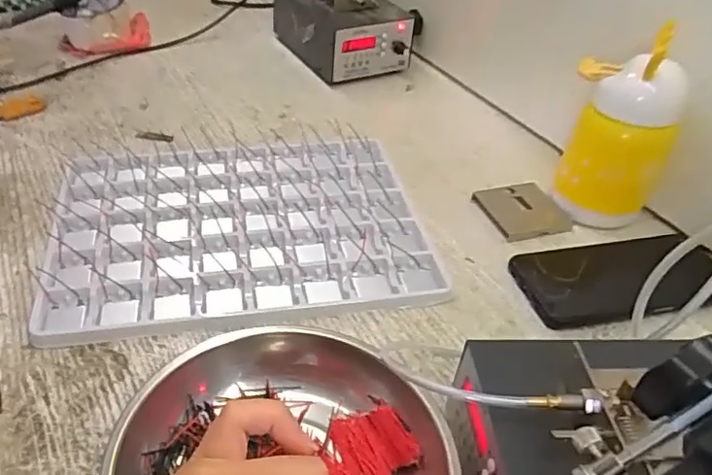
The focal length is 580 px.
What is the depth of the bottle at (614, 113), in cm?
48.2
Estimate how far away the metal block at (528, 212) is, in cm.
52.6
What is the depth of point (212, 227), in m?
0.493
